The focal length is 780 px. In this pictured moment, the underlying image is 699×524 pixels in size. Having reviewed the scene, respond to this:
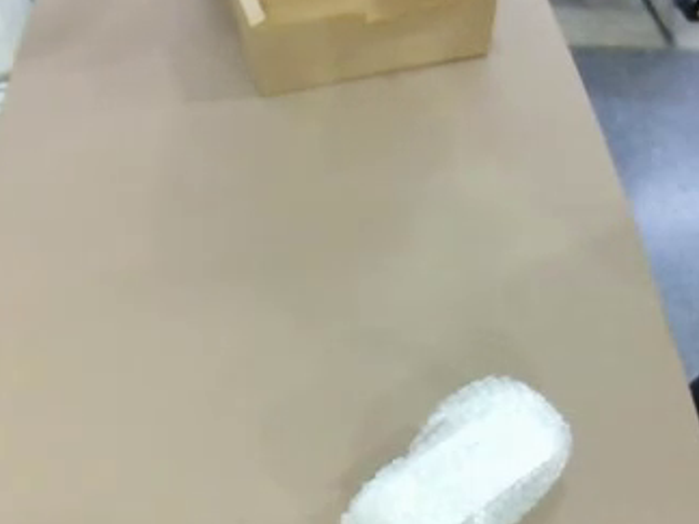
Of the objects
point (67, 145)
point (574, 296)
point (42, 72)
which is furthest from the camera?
point (42, 72)

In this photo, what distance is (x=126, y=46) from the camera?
0.811 metres

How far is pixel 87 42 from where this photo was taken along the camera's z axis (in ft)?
2.680

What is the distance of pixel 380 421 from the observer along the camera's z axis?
21.86 inches

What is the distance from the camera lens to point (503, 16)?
83.6 centimetres

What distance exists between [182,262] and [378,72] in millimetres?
283

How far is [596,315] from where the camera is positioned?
607 millimetres

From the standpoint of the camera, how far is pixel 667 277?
173.6 centimetres

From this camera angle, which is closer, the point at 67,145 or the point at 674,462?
the point at 674,462

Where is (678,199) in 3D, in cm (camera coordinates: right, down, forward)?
(82.9, -17.0, 187.3)

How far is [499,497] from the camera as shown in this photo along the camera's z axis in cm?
44.1

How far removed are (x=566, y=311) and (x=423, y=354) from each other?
123 millimetres

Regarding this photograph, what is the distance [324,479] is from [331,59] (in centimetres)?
40.6

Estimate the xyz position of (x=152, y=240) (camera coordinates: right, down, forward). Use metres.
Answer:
(-0.167, -0.020, 0.653)

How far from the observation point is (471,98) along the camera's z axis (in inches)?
29.75

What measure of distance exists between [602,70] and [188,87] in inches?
66.28

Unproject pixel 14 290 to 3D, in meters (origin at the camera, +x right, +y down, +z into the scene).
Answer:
(-0.284, 0.019, 0.626)

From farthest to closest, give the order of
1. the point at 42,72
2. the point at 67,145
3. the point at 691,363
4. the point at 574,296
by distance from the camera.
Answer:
the point at 691,363 → the point at 42,72 → the point at 67,145 → the point at 574,296

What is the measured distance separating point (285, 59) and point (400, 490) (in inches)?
17.38

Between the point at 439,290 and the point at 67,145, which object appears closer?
the point at 439,290

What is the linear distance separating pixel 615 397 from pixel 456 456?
0.176m

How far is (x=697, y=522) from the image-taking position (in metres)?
0.503

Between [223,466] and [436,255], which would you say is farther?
[436,255]
